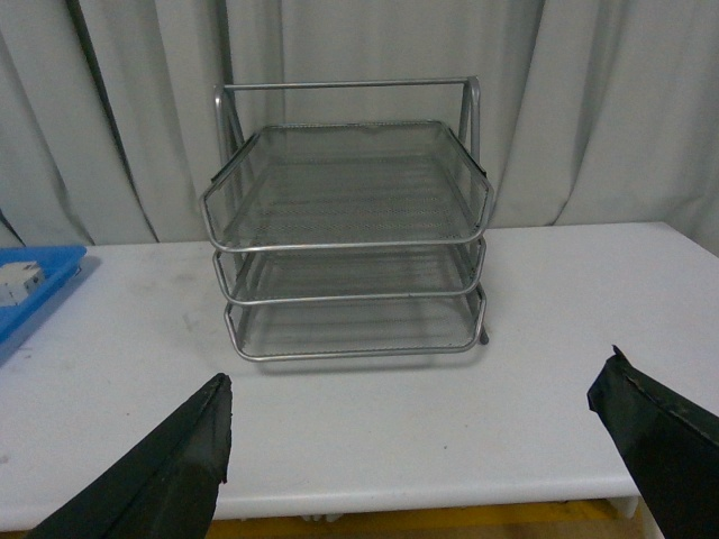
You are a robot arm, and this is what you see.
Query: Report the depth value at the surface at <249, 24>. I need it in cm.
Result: 56.6 centimetres
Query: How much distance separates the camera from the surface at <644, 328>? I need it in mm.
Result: 526 millimetres
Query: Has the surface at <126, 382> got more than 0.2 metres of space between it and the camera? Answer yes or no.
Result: yes
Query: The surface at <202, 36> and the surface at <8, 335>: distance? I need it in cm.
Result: 44.3 centimetres
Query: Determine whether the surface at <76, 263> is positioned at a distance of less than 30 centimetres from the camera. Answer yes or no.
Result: no
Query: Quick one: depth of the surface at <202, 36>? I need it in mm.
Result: 566 millimetres
